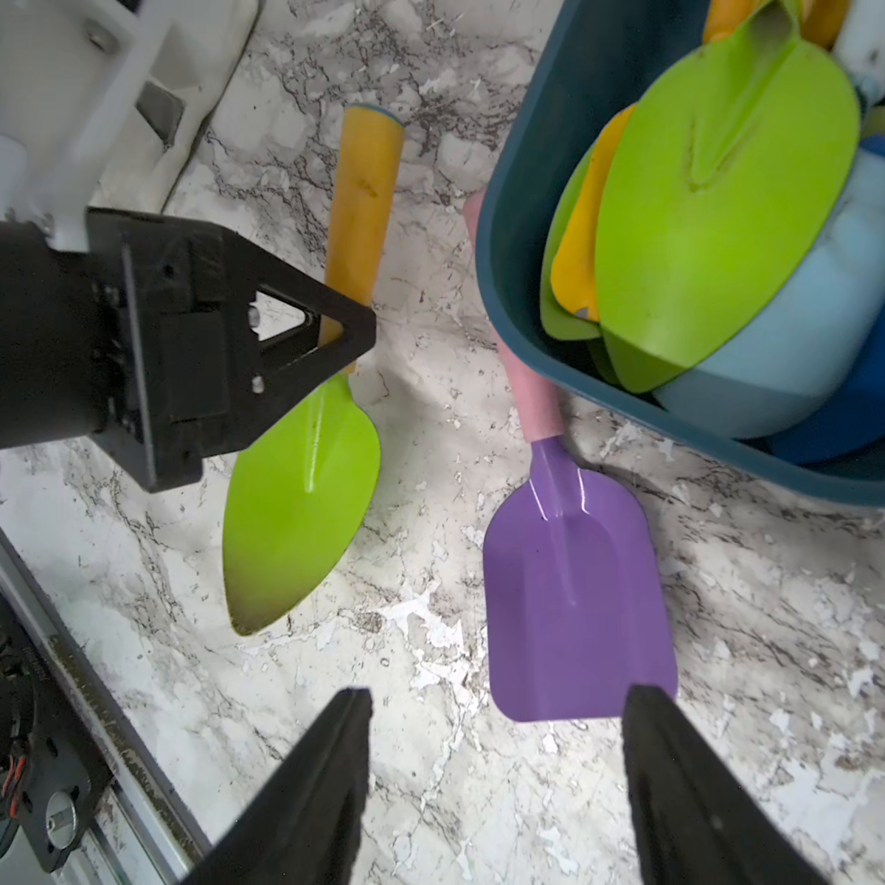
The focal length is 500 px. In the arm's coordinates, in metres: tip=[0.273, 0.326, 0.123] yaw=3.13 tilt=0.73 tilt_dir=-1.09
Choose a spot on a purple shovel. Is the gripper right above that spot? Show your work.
Purple shovel: at (577, 616)
Where the gripper would land: (592, 626)
Gap right in the picture ≈ -0.007 m
Gap up in the picture ≈ 0.003 m
Picture right, in the arm's axes = (cos(yaw), sin(yaw)) = (cos(3.13), sin(3.13)) = (-1.000, 0.012)
Picture up, in the arm's axes = (-sin(yaw), cos(yaw)) = (-0.012, -1.000)
Move = gap right · picture right + gap up · picture up = -0.007 · (-1.000, 0.012) + 0.003 · (-0.012, -1.000) = (0.007, -0.003) m
Target = tip + move = (0.273, 0.326) + (0.007, -0.003) = (0.280, 0.323) m
Distance to move = √(0.007² + (-0.003)²) = 0.008 m
Lined up (within 0.02 m)? 0.008 < 0.02, so yes
